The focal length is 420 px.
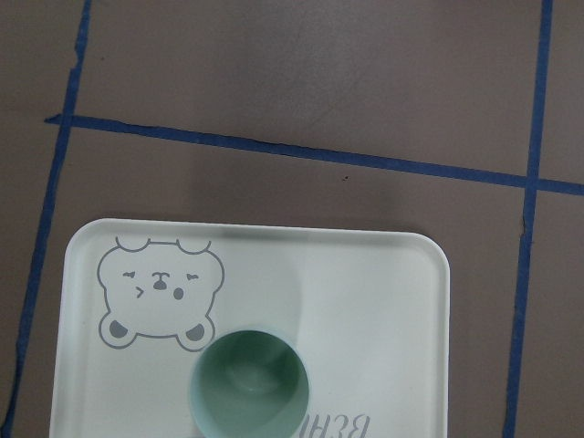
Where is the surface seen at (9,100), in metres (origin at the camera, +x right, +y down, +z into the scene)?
(-0.240, -0.099, 0.355)

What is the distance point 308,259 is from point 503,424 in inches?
8.10

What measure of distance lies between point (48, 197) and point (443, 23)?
36.9 centimetres

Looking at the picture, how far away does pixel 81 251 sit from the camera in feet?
1.114

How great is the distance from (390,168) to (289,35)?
14.5 cm

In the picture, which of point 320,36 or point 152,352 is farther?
point 320,36

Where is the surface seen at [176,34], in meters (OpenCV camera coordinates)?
(-0.101, -0.158, 0.364)

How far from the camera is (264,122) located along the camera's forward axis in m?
0.358

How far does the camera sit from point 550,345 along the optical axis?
347mm

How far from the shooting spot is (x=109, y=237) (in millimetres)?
344

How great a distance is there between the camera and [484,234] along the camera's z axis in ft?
1.161

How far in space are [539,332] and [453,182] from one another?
0.465 feet

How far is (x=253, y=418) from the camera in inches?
11.89

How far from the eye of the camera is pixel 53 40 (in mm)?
361

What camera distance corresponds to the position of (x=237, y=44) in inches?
14.34

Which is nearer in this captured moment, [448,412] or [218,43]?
[448,412]

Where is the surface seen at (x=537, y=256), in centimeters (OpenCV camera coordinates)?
(20.4, 3.3, 35.3)

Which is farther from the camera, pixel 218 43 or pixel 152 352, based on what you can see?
pixel 218 43

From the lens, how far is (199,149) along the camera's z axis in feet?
1.165

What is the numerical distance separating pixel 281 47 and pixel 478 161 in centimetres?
19.5

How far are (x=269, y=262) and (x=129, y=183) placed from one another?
13.4 centimetres
